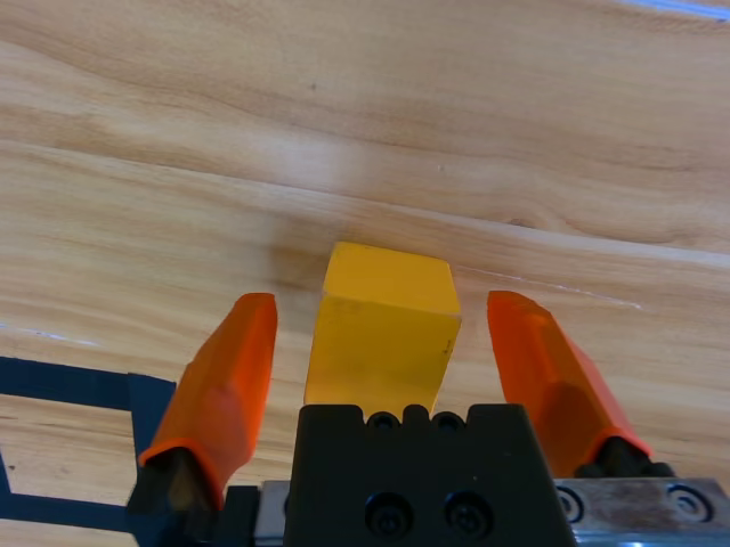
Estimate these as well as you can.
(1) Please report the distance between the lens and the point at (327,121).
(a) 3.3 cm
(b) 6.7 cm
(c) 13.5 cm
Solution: c
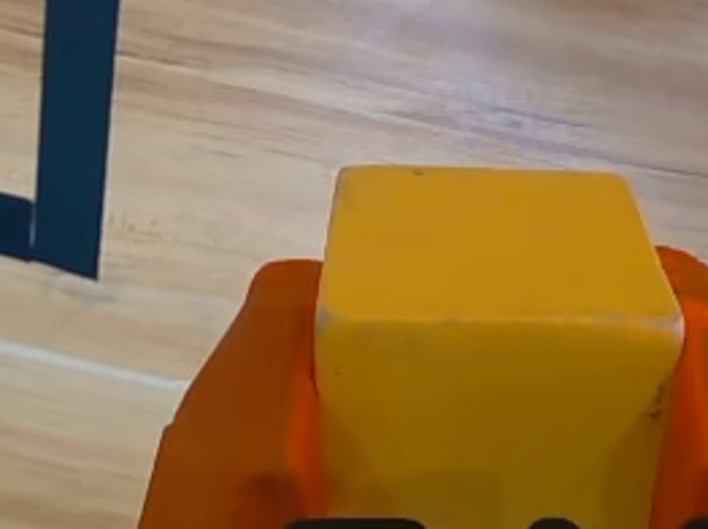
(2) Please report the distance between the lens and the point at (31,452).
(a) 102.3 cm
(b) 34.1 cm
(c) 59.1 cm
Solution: b
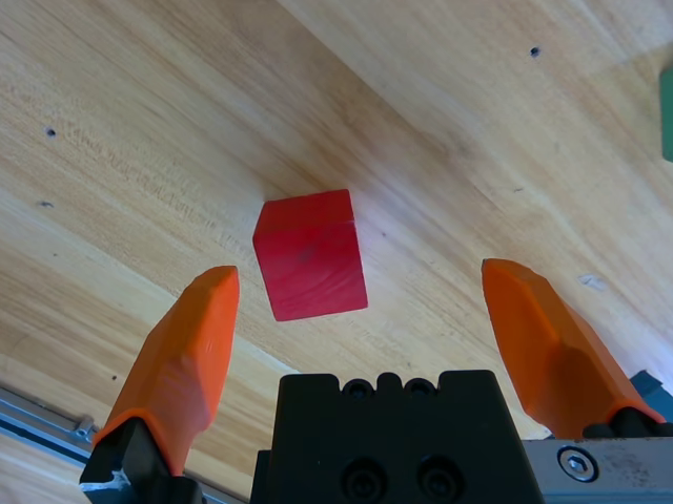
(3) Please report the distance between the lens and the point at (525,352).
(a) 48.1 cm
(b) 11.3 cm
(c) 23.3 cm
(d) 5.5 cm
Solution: b
